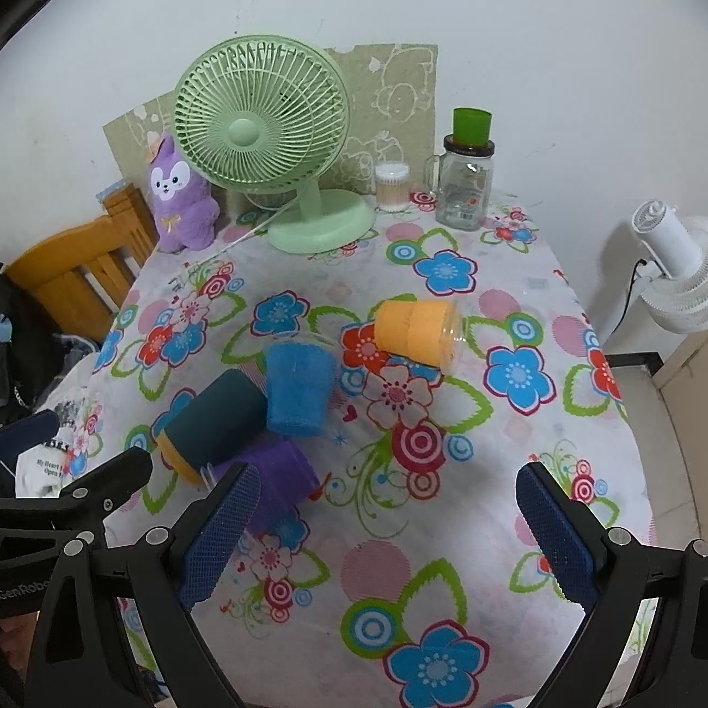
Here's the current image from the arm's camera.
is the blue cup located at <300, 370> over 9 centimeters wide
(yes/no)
No.
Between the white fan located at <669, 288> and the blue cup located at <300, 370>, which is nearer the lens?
The blue cup.
